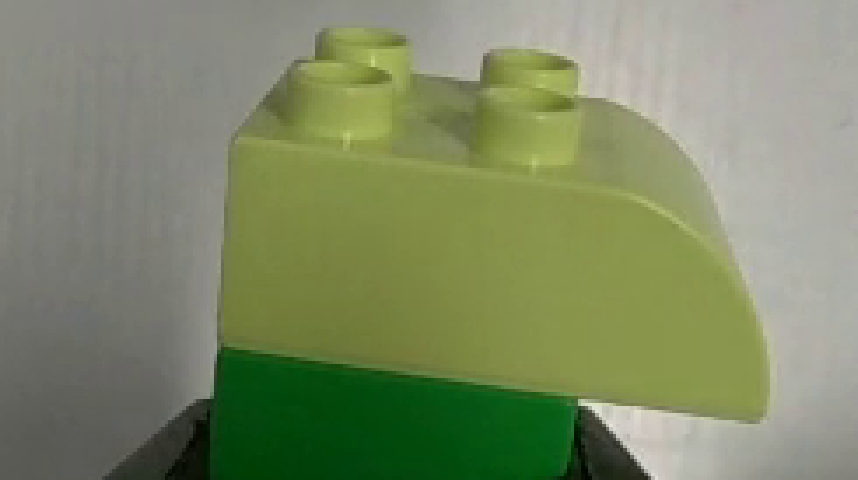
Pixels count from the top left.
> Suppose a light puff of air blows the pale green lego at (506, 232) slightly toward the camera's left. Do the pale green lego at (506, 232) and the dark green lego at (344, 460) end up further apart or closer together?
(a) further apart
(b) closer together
b
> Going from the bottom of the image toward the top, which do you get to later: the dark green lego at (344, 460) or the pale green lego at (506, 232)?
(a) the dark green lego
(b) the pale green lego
b
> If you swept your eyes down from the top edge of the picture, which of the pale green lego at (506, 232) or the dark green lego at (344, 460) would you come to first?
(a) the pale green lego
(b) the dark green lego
a
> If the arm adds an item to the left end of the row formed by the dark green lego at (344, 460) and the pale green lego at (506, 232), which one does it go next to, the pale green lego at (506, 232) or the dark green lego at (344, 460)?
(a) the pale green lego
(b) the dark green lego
b
